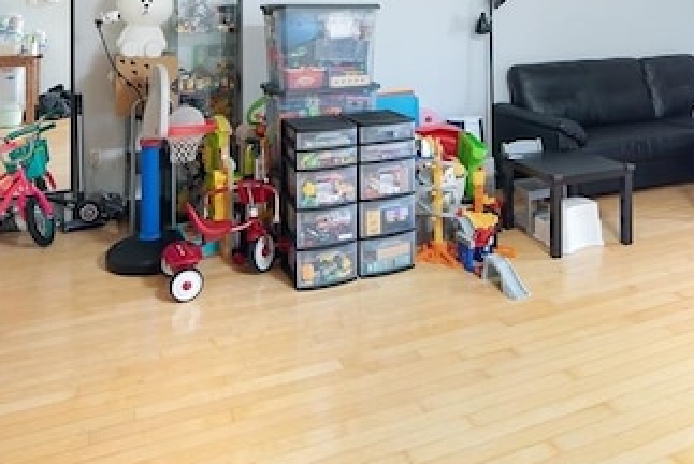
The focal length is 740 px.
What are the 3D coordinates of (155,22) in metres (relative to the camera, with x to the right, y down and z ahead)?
(-1.16, -1.28, 4.53)

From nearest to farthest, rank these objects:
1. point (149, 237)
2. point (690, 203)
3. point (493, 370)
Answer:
point (493, 370), point (149, 237), point (690, 203)

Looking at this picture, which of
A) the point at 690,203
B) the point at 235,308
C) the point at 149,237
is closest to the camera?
the point at 235,308

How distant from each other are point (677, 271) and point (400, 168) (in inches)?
59.7

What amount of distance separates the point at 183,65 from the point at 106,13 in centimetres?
56

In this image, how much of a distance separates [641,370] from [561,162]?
5.80 ft

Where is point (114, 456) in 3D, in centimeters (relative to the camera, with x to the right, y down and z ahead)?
(-69, 67, 242)

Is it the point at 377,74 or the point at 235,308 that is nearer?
the point at 235,308

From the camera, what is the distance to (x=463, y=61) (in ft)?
17.5

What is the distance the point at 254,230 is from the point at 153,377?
1.20 meters

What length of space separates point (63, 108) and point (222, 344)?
86.7 inches

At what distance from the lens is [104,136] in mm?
4927

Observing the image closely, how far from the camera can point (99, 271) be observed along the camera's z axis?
4.04 metres

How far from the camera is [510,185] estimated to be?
4515 millimetres

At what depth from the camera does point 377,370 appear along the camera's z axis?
287cm

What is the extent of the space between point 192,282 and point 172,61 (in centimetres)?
165

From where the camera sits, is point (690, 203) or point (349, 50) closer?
point (349, 50)

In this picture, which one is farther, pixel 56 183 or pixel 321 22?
pixel 56 183

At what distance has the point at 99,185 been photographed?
4.99 metres

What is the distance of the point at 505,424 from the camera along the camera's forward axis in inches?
97.3

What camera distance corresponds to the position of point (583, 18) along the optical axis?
5.69 metres

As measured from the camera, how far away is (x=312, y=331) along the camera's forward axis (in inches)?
128

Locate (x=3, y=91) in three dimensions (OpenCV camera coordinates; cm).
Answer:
(-204, -85, 457)
